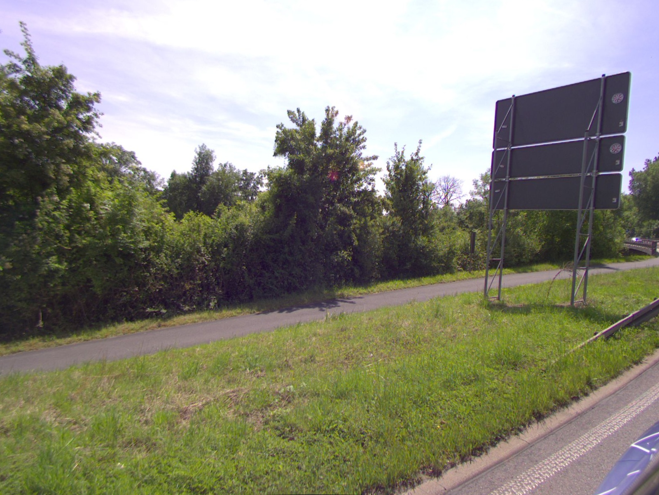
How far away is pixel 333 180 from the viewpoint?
15222mm

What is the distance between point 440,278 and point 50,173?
44.7 feet

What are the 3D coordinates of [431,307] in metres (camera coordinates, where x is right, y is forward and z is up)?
(2.19, 8.90, -1.25)

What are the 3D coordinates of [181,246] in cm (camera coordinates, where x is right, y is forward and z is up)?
(-452, 1229, 4)

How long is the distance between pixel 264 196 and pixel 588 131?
9868 mm

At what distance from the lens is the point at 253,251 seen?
13.2 metres

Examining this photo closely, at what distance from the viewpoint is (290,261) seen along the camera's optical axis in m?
13.6

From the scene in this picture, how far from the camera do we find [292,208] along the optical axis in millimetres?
14220

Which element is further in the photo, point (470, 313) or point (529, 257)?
point (529, 257)

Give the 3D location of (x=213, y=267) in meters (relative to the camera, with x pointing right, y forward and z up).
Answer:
(-3.48, 12.20, -0.57)

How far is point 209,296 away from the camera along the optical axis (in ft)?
39.4

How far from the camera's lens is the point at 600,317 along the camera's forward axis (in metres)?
7.52

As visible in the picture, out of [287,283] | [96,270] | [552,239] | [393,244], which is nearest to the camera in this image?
[96,270]

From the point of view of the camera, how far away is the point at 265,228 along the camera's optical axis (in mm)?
13644

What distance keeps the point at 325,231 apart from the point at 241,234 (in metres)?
3.37

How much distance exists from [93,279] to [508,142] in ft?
37.5

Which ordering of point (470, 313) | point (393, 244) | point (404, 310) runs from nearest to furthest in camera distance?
1. point (470, 313)
2. point (404, 310)
3. point (393, 244)

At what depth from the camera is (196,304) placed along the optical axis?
11544mm

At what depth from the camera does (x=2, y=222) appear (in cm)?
1052

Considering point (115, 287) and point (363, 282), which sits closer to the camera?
point (115, 287)

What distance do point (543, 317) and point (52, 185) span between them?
457 inches

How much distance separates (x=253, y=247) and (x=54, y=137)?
20.6 feet

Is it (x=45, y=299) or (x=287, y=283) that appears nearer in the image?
(x=45, y=299)
